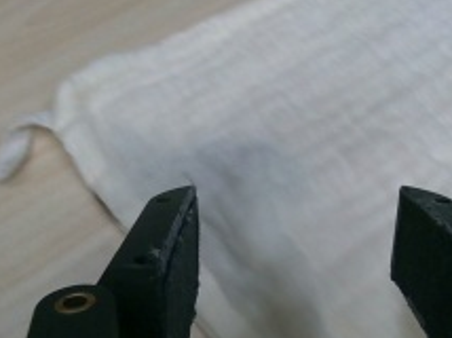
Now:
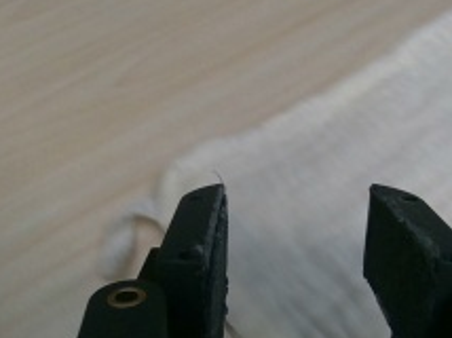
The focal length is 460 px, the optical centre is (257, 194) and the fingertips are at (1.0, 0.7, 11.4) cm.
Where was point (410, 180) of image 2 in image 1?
[302, 92]
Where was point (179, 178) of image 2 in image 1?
[74, 90]
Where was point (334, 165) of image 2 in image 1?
[229, 78]
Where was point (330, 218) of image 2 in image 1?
[221, 123]
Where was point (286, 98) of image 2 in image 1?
[185, 17]
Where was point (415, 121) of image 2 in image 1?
[315, 41]
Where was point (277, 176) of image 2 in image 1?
[172, 87]
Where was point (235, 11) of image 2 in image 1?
out of view
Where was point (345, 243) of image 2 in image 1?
[234, 147]
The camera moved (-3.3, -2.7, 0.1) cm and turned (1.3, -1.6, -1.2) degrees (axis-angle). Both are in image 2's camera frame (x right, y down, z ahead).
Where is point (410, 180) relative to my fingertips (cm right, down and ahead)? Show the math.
In image 1: (302, 92)
Lens distortion: small
Corrected for the turn = (302, 92) rotated by (-1.3, 1.6, 1.2) degrees = (317, 104)
Shift in x = 317 - 410 = -93 px
Pixels from centre = 317 - 257 = 60 px
Depth = (focal length × move right - pixels from centre × move ahead) / shift = (460 × (-3.3) - 60 × 0.1) / (-93) = (-1518 - 6) / (-93) = -1524 / (-93) = 16.4 cm
Right of the camera = (x - centre x) × depth / focal length = (410 - 257) × 16.4 / 460 = 5.5 cm
Down from the camera = (y - centre y) × depth / focal length = (180 - 194) × 16.4 / 460 = -0.5 cm
From the fingertips = (right, down, depth) - fingertips = (5.5, -0.5, 16.4) - (1.0, 0.7, 11.4) = (4.5, -1.2, 5.0) cm
Between the fingers? no
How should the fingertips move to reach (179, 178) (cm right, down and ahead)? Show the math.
In image 1: (74, 90)
Lens distortion: small
Corrected for the turn = (74, 90) rotated by (-1.3, 1.6, 1.2) degrees = (92, 98)
Shift in x = 92 - 179 = -87 px
Pixels from centre = 92 - 257 = -165 px
Depth = (focal length × move right - pixels from centre × move ahead) / shift = (460 × (-3.3) - (-165) × 0.1) / (-87) = (-1518 - (-16.5)) / (-87) = -1501.5 / (-87) = 17.3 cm
Right of the camera = (x - centre x) × depth / focal length = (179 - 257) × 17.3 / 460 = -2.9 cm
Down from the camera = (y - centre y) × depth / focal length = (178 - 194) × 17.3 / 460 = -0.6 cm
From the fingertips = (right, down, depth) - fingertips = (-2.9, -0.6, 17.3) - (1.0, 0.7, 11.4) = (-3.9, -1.3, 5.9) cm
Between the fingers? no
